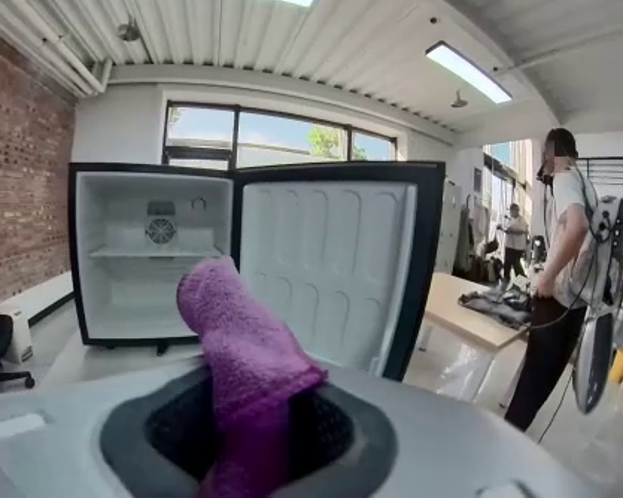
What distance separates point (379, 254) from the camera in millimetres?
356

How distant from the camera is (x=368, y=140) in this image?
3.355 metres

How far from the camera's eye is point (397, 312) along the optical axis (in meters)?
0.339

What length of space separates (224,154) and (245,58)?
1.136 meters

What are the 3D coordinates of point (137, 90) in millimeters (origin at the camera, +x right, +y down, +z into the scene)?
(-1851, -1859, 1746)

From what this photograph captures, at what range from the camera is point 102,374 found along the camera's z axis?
12.33 inches

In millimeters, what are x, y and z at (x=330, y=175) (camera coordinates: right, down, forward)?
(33, -121, 372)

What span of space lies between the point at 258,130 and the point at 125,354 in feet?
9.591

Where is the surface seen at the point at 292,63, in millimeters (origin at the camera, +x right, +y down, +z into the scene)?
(-98, -2022, 2082)

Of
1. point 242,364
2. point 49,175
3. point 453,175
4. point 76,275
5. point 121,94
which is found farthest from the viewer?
point 453,175

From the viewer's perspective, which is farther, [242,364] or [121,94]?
[121,94]

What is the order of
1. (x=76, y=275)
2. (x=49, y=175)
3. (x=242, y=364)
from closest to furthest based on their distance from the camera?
(x=242, y=364) < (x=76, y=275) < (x=49, y=175)

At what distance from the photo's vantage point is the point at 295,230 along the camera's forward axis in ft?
1.370

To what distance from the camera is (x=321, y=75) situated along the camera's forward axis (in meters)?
2.344

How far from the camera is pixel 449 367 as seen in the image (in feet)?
5.621

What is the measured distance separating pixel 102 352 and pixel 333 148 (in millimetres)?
3376

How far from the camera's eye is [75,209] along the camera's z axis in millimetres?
301

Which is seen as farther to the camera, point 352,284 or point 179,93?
point 179,93

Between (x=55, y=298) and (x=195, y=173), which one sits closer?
(x=195, y=173)

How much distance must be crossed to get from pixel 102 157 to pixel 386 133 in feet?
12.879

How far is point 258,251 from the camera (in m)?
0.459

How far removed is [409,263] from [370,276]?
2.59 inches

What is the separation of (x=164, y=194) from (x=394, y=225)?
23.84 inches
